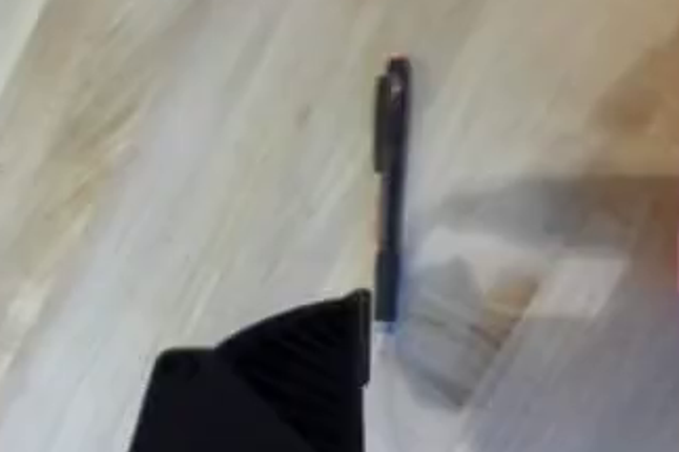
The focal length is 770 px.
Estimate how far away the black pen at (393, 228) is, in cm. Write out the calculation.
Real span ≈ 12.6 cm
Endpoints: (393, 59), (393, 322)
Span in the image = 322 − 59 = 263 px
Depth = focal length × real span ÷ span in the image = 770 × 12.6 ÷ 263 = 36.9 cm
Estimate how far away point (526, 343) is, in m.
0.356
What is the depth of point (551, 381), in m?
0.352
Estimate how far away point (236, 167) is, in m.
0.402
